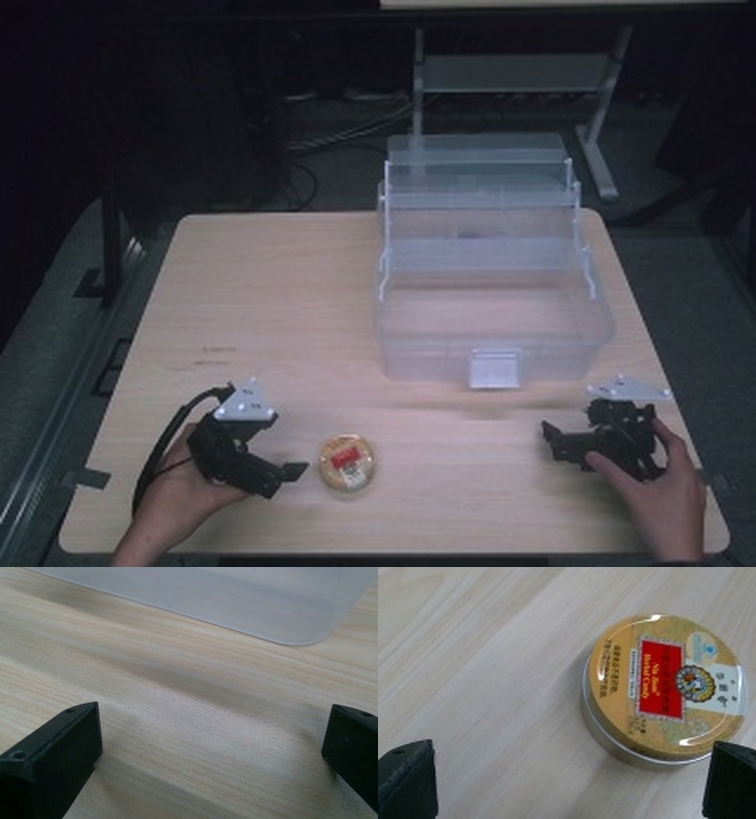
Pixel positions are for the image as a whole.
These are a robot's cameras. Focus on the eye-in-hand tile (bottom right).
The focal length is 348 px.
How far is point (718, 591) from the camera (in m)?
0.203
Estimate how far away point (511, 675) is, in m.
0.171
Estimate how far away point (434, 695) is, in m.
0.165
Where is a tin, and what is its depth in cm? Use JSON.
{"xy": [664, 689], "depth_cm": 14.6}
